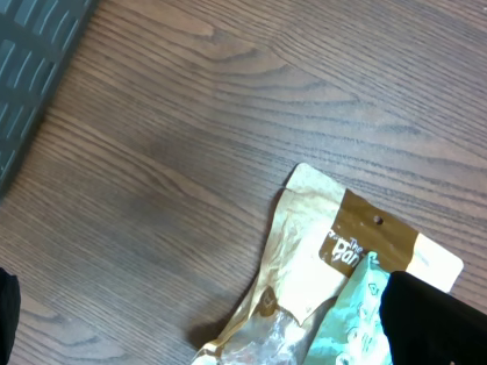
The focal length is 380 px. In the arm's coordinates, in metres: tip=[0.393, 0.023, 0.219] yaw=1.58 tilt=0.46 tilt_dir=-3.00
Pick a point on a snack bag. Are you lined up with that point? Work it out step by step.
Snack bag: at (329, 227)
Going straight down, the gripper lands at: (210, 197)
Gap right in the image ≈ 0.092 m
Gap up in the image ≈ -0.020 m
Image right, in the arm's axes = (cos(yaw), sin(yaw)) = (cos(1.58), sin(1.58)) = (-0.009, 1.000)
Image up, in the arm's axes = (-sin(yaw), cos(yaw)) = (-1.000, -0.009)
Move = gap right × image right + gap up × image up = 0.092 × (-0.009, 1.000) + (-0.020) × (-1.000, -0.009) = (0.019, 0.092) m
New position = tip + move = (0.393, 0.023) + (0.019, 0.092) = (0.412, 0.115) m
Length of the move = √(0.019² + 0.092²) = 0.094 m
Lined up (within 0.02 m)? 0.094 ≥ 0.02, so no
